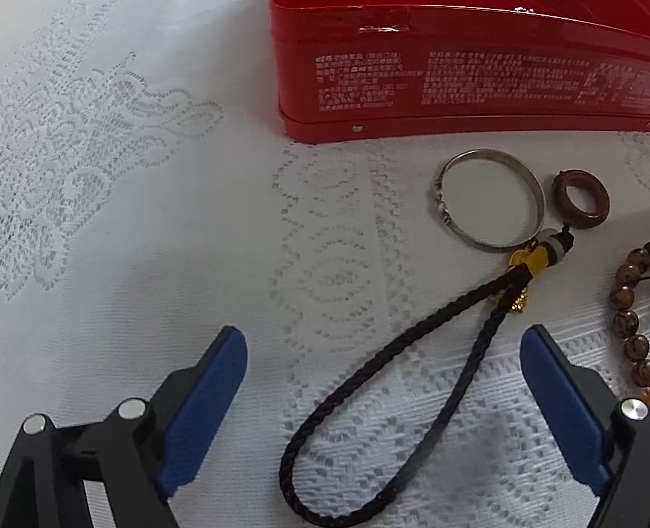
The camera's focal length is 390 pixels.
Q1. Nearer to camera: the surface at <381, 148>, or the red tin at <476, 83>?
A1. The red tin at <476, 83>.

Q2. Say the depth of the surface at <243, 409>. (Unit: cm) Roughly is fine.
A2. Around 12 cm.

Q3. What distance is the surface at <203, 124> from the camera at (cm)? Roughly is fine.
A3. Around 18 cm.

Q4. The surface at <263, 183> or the surface at <560, 236>, farther from camera?
A4. The surface at <263, 183>.

Q5. Tell me how far it is between the red tin at <476, 83> and the surface at <263, 183>. (Unit: cm) Roughly is fine.
A5. Around 10 cm.

Q6. How far is it from the surface at <245, 454> over to the surface at <381, 148> (cm)? Roughly is fine.
A6. Around 14 cm.

Q7. What's the range from the camera to the surface at <245, 454> (cm)? Roughly is fine.
A7. Around 12 cm.

